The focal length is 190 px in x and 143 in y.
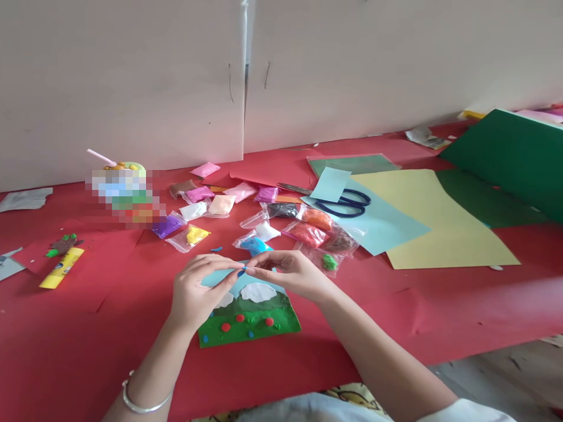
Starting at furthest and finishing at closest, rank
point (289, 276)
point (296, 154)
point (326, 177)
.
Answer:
point (296, 154), point (326, 177), point (289, 276)

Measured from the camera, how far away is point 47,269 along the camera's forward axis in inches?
10.29

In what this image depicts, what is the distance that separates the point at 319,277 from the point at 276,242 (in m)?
0.144

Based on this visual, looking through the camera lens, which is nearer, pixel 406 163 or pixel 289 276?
pixel 289 276

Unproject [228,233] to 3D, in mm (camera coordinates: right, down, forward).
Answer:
(-107, 61, 376)

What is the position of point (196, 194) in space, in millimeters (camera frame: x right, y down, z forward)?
(-196, -51, 411)

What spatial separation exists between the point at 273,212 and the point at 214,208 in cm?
13.1

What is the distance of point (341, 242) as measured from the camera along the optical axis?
38.8 centimetres

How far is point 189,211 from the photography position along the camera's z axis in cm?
38.7

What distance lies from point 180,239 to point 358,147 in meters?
0.597

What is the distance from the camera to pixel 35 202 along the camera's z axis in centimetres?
33.5

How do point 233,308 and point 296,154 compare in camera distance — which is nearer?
point 233,308

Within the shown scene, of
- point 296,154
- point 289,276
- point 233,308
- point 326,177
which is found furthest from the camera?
point 296,154

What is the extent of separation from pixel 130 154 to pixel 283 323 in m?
0.557

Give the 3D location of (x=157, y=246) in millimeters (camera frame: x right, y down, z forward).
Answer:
(-246, 97, 334)

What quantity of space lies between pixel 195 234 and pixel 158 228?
0.279 ft

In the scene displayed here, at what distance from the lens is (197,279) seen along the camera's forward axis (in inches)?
8.18

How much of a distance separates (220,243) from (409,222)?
1.238 feet

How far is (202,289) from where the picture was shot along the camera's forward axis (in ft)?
0.694

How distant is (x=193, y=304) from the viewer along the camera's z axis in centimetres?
20.4

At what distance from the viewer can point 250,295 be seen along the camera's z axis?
12.25 inches

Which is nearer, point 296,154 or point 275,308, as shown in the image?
point 275,308

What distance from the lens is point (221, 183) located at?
0.475 metres
